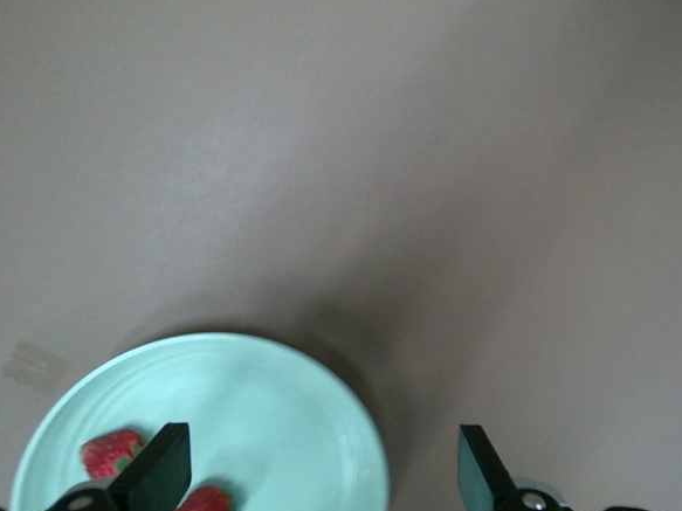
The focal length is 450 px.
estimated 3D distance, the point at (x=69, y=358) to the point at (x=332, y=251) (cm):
16
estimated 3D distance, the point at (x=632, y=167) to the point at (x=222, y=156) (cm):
25
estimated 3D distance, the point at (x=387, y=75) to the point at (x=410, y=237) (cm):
9
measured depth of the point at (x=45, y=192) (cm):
25
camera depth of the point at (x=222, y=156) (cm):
25
